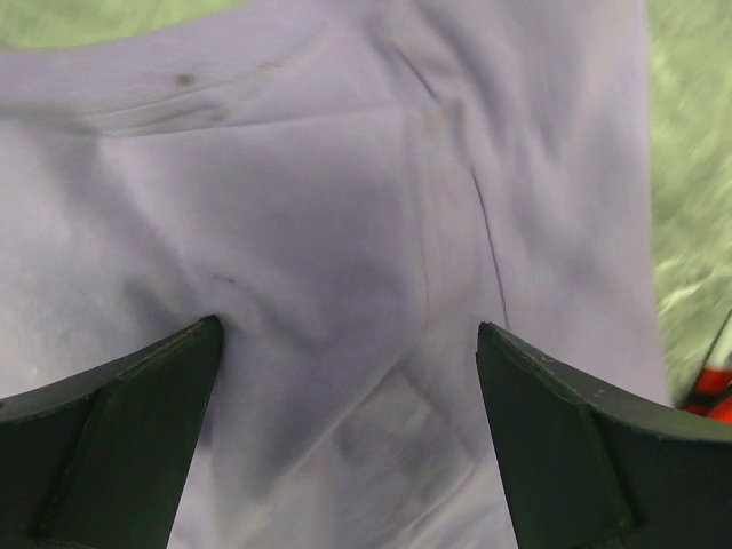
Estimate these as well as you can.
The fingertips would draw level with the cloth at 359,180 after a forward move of 4 cm.
